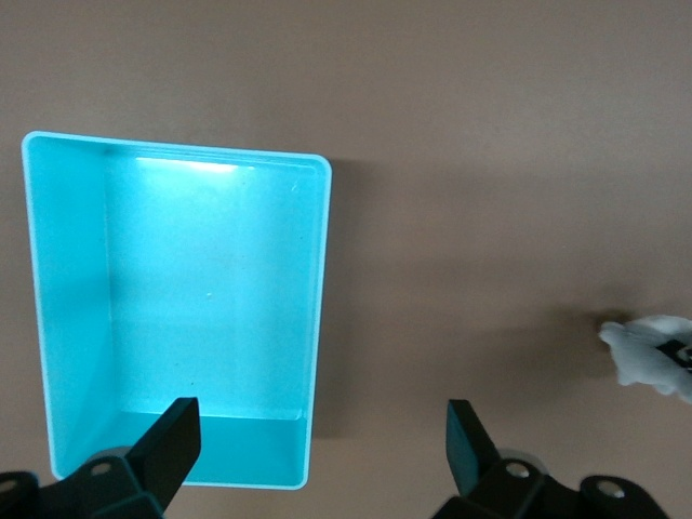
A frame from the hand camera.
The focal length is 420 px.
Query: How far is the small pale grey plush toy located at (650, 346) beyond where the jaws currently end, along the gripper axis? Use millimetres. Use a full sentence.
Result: Counting only the direction the gripper points, the small pale grey plush toy located at (650, 346) is ahead of the jaw tips by 277 millimetres.
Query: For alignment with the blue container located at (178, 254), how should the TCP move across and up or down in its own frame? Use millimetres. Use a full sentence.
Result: The alignment correction needed for the blue container located at (178, 254) in the gripper frame is 173 millimetres to the left and 47 millimetres up.
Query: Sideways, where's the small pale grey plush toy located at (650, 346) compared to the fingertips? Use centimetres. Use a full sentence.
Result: The lateral move that lines the hand up with the small pale grey plush toy located at (650, 346) is 33.2 centimetres to the right.
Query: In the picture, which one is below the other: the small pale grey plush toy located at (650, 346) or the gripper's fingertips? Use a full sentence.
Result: In the picture, the gripper's fingertips are below the small pale grey plush toy located at (650, 346).
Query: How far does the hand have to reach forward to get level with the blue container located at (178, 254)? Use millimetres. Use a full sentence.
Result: Ignoring sideways offset, the blue container located at (178, 254) is ahead of the fingertips along the gripper's axis by 290 millimetres.
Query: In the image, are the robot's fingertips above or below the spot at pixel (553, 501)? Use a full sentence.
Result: The robot's fingertips appear above the spot at pixel (553, 501) in the image.
